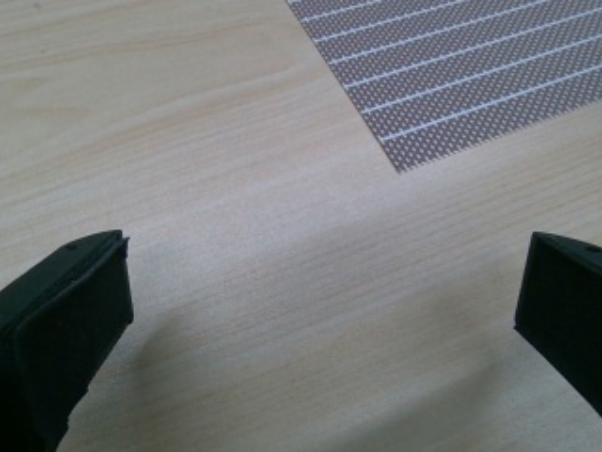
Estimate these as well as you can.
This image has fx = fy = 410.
How far back from the lens is the surface at 192,268? Round it. -> approximately 0.11 m
Which one is farther, camera-wise: the surface at 407,394 or the surface at 392,147? -> the surface at 392,147
If I'm looking through this camera, how far away is the surface at 467,247? Round it. -> approximately 0.12 m
So how far away from us is the surface at 454,225 in this picture? Round it. -> approximately 0.12 m
Estimate the camera's range to the surface at 480,211. Round it. -> approximately 0.12 m
Camera distance of the surface at 108,258? Round it. -> approximately 0.08 m
Measure the surface at 192,268 to the surface at 108,258, straight line. Round it. -> approximately 0.04 m
Estimate, in the real 3D scene, the distance from the surface at 480,211 to the surface at 392,147. Round it. -> approximately 0.03 m
